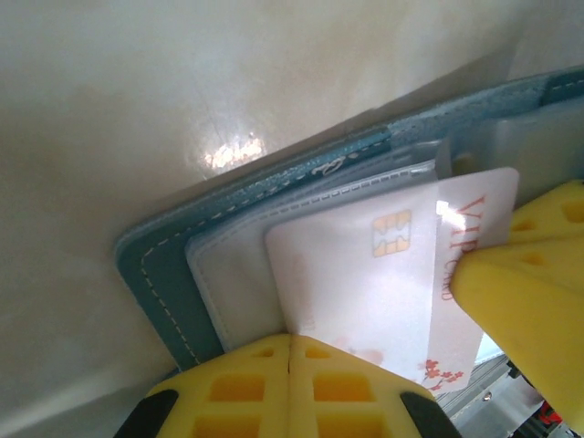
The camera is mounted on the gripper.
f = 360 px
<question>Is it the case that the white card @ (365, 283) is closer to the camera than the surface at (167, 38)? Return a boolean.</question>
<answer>false</answer>
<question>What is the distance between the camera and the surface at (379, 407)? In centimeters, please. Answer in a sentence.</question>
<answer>The surface at (379, 407) appears at a camera distance of 6.0cm.</answer>
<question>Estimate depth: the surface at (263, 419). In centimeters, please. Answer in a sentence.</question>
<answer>The surface at (263, 419) lies at roughly 5.7cm from the camera.</answer>
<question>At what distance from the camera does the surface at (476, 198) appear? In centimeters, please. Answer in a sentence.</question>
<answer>The surface at (476, 198) is at a depth of 7.8cm.</answer>
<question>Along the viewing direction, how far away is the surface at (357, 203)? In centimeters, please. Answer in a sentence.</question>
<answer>The estimated depth of the surface at (357, 203) from the camera is 7.3cm.</answer>
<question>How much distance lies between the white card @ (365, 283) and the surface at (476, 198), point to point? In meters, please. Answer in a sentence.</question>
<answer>The distance from the white card @ (365, 283) to the surface at (476, 198) is 0.031m.</answer>
